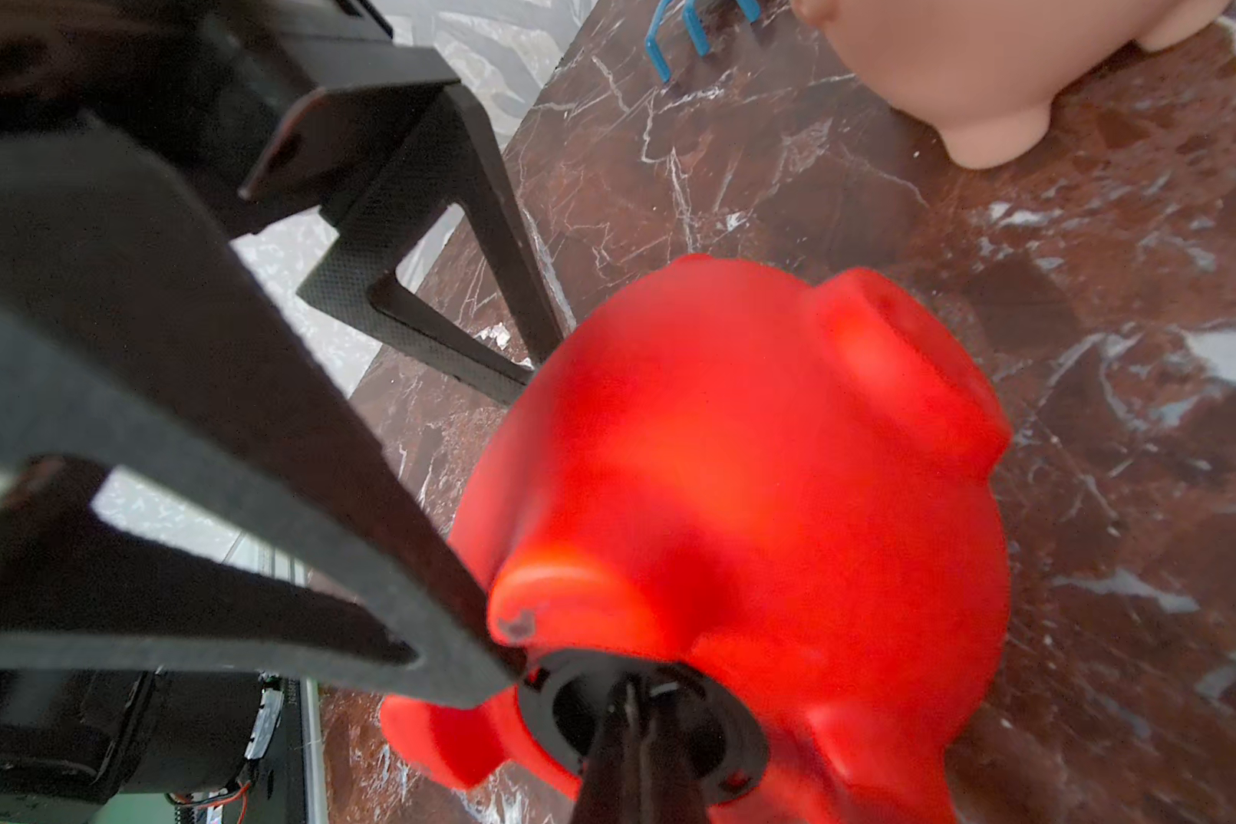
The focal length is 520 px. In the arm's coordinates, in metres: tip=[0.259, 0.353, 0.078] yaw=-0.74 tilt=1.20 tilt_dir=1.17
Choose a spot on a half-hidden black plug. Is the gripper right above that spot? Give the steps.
Half-hidden black plug: pixel (720, 751)
Going straight down, the gripper lands at: (637, 705)
Gap right in the image ~ 0.015 m
Gap up in the image ~ -0.007 m
Image right, in the arm's axes = (cos(yaw), sin(yaw)) = (cos(-0.74), sin(-0.74)) = (0.738, -0.674)
Image up, in the arm's axes = (-sin(yaw), cos(yaw)) = (0.674, 0.738)
Move = gap right * image right + gap up * image up = 0.015 * (0.738, -0.674) + (-0.007) * (0.674, 0.738) = (0.006, -0.015) m
Goal = tip + move = (0.259, 0.353) + (0.006, -0.015) = (0.265, 0.338) m
Distance to move = sqrt(0.006**2 + (-0.015)**2) = 0.016 m
Lined up (within 0.02 m)? 0.016 < 0.02, so yes
